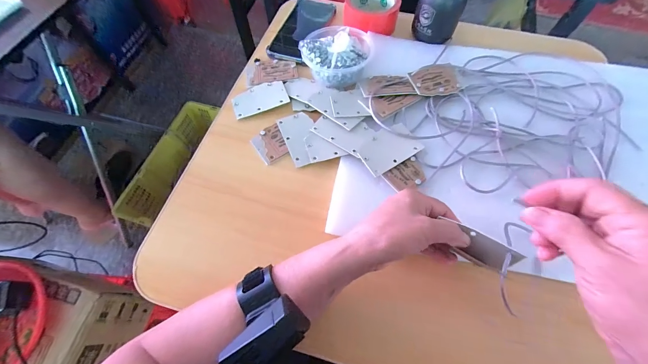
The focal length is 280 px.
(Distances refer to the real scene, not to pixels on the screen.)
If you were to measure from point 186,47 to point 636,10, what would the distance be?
8.393ft

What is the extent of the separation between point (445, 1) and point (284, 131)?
1.080ft

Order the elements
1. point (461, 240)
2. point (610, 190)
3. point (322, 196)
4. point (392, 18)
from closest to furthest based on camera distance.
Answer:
1. point (610, 190)
2. point (461, 240)
3. point (322, 196)
4. point (392, 18)

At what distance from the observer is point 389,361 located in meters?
0.293

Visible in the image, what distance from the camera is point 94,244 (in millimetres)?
1067

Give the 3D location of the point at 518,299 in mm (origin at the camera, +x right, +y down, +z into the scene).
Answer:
(206, 125, 297)

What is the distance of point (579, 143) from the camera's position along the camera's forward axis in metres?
0.383

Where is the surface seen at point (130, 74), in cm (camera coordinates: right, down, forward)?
(-95.6, -53.0, 138.9)

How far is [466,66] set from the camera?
0.451 meters

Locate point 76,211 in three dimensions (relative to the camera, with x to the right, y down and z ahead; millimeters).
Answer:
(-922, 112, 1049)

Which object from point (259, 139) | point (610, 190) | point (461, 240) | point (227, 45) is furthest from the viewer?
point (227, 45)

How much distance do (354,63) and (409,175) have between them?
19.0 centimetres

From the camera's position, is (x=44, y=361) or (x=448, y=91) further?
(x=44, y=361)

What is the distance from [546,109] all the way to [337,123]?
0.308 m

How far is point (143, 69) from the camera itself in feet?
4.720

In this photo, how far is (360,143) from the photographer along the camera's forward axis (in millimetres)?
386

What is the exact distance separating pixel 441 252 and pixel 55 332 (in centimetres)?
69.5

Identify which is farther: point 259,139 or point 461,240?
point 259,139

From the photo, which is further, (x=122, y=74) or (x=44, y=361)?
(x=122, y=74)

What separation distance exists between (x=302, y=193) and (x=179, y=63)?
1.600m

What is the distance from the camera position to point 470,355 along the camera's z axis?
292mm

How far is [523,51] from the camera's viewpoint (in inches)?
18.70

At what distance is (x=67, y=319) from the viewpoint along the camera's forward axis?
529 mm
